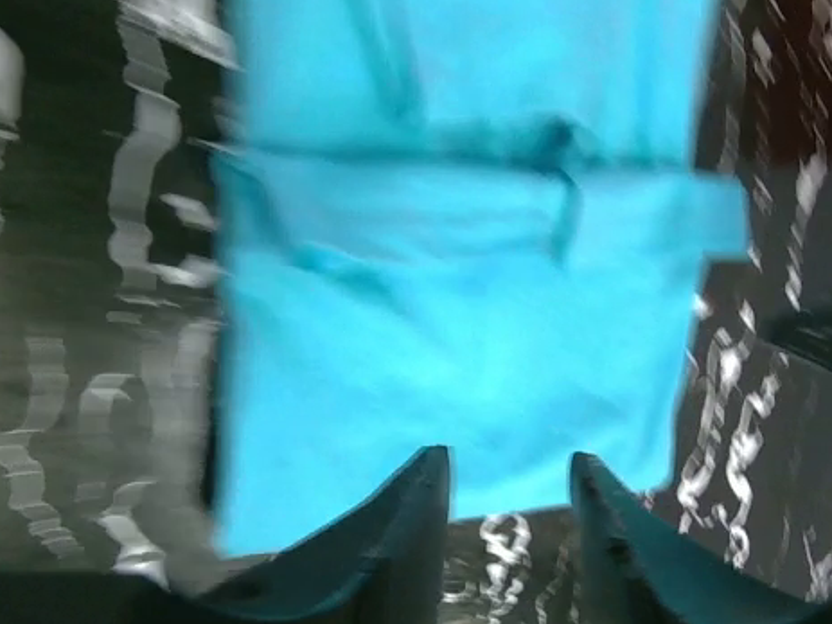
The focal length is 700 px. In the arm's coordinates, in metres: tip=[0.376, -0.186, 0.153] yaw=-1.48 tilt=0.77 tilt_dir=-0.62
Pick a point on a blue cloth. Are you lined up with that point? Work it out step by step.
Blue cloth: pixel (473, 229)
Spot straight below the gripper: (319, 337)
Error right in the picture ≈ 0.061 m
Error up in the picture ≈ 0.038 m
Picture right, in the arm's axes = (cos(yaw), sin(yaw)) = (cos(-1.48), sin(-1.48)) = (0.091, -0.996)
Picture up, in the arm's axes = (-sin(yaw), cos(yaw)) = (0.996, 0.091)
Move = error right × picture right + error up × picture up = 0.061 × (0.091, -0.996) + 0.038 × (0.996, 0.091) = (0.043, -0.057) m
Goal = tip + move = (0.376, -0.186) + (0.043, -0.057) = (0.419, -0.243) m
Distance to move = √(0.043² + (-0.057)²) = 0.071 m
Lined up (within 0.02 m)? 0.071 ≥ 0.02, so no
